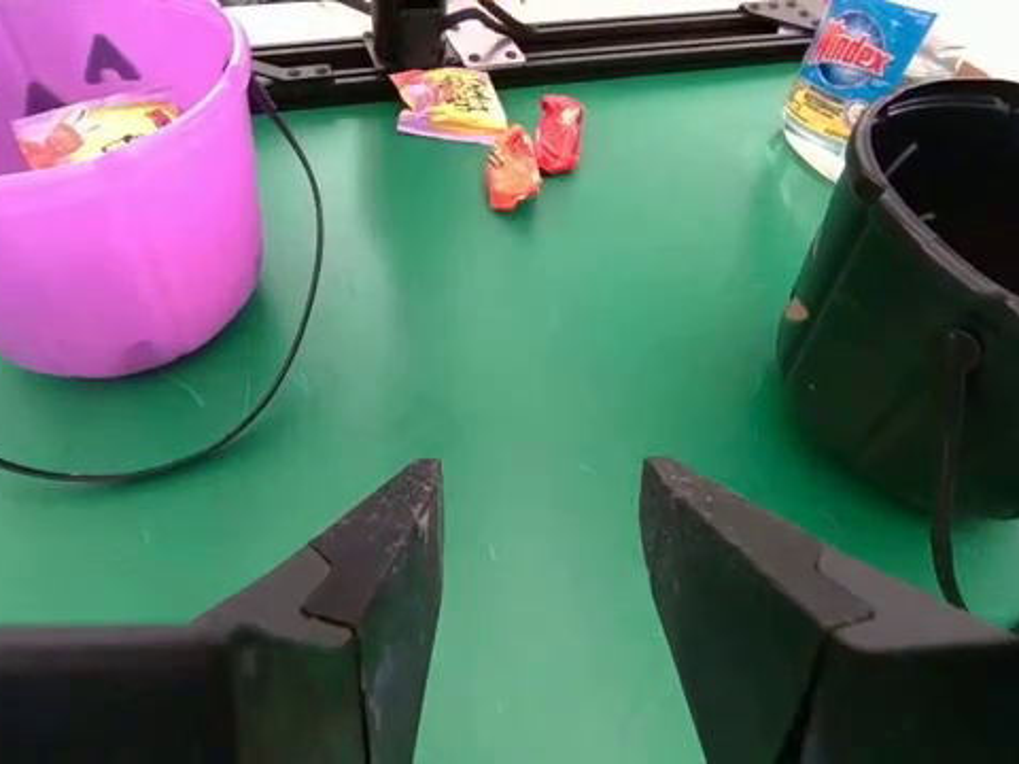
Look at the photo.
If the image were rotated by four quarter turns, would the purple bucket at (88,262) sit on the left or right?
left
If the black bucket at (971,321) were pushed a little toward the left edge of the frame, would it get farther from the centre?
no
